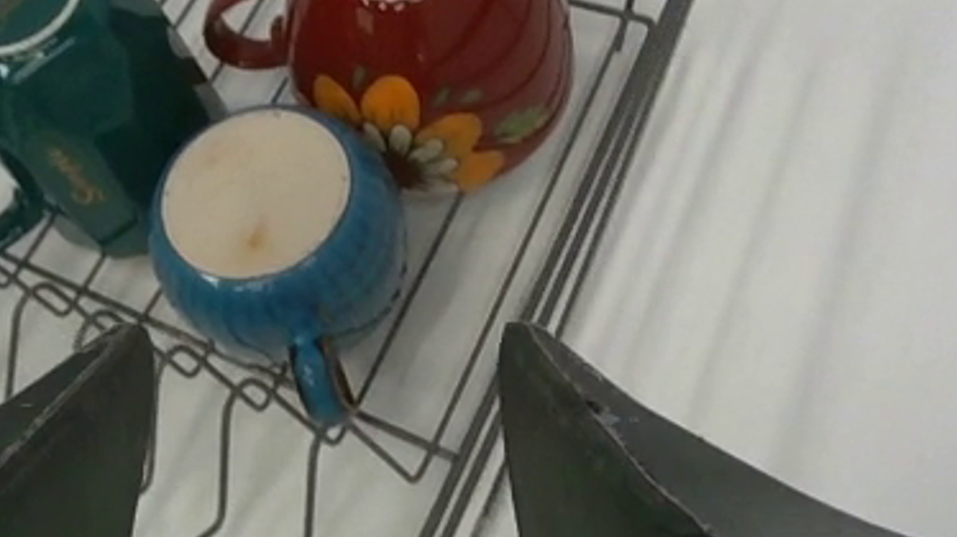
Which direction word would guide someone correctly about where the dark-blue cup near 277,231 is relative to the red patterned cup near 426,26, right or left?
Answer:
Left.
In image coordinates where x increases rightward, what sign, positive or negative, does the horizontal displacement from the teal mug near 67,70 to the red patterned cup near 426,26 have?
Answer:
Positive.
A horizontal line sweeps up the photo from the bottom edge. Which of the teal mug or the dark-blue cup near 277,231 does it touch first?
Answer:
The dark-blue cup.
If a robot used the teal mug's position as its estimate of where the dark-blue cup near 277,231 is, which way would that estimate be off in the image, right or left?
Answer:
Left.
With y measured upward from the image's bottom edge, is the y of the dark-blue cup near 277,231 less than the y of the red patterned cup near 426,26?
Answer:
Yes.
